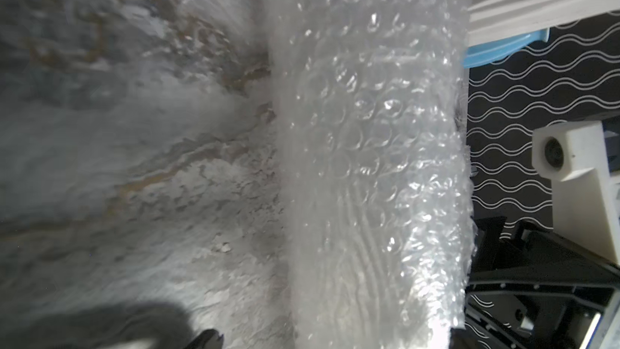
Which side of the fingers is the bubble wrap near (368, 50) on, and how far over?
The lateral offset of the bubble wrap near (368, 50) from the gripper fingertips is 0.011 metres to the right.

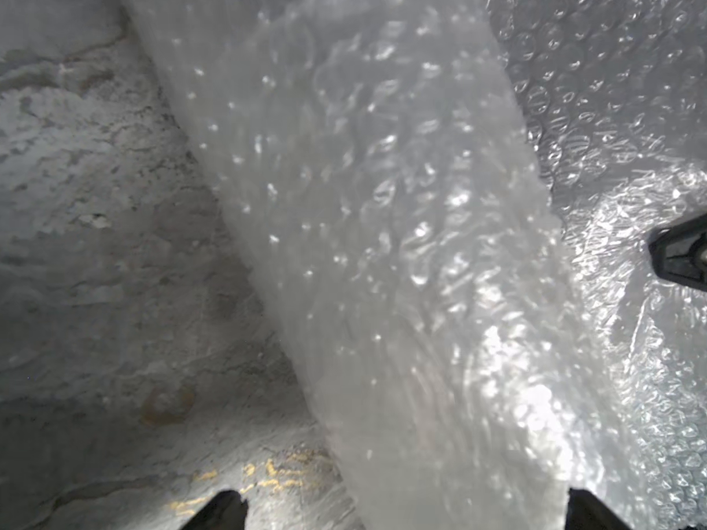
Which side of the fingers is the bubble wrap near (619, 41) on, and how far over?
The lateral offset of the bubble wrap near (619, 41) from the gripper fingertips is 0.087 metres to the right.

